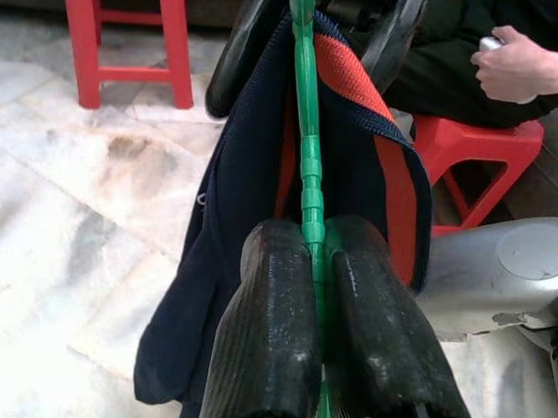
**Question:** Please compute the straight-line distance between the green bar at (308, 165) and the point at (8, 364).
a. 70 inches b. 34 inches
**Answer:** b

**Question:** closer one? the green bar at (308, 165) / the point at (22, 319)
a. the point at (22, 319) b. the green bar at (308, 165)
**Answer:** b

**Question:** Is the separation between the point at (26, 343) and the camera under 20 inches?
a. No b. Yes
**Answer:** a

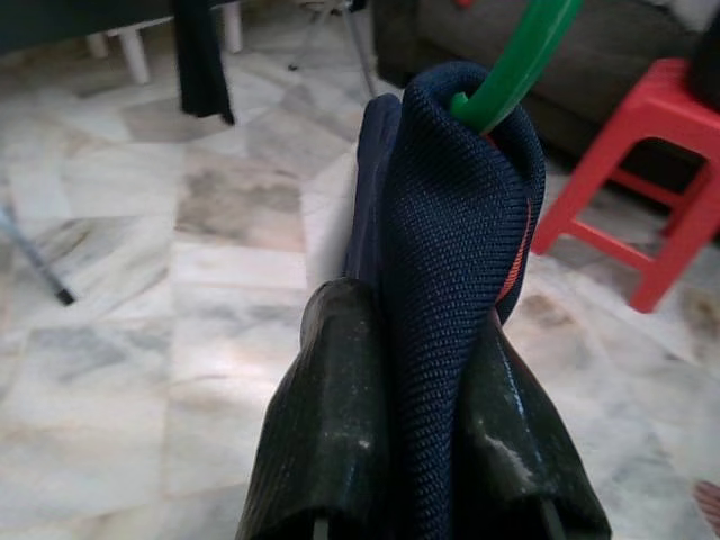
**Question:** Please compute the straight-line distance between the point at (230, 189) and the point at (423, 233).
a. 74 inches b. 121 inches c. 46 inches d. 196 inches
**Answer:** c

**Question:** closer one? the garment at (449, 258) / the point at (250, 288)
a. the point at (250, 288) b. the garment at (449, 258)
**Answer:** b

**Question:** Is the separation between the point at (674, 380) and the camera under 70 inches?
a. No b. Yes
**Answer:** b

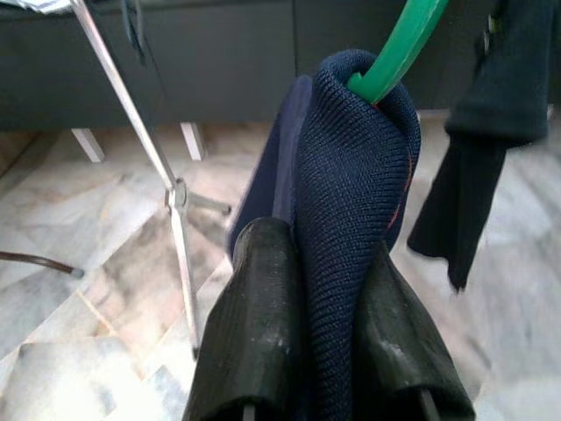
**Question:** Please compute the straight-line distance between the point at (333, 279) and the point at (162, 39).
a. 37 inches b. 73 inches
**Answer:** a

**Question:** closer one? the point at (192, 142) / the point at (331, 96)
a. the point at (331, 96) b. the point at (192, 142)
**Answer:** a

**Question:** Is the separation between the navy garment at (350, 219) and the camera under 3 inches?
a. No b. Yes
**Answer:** b

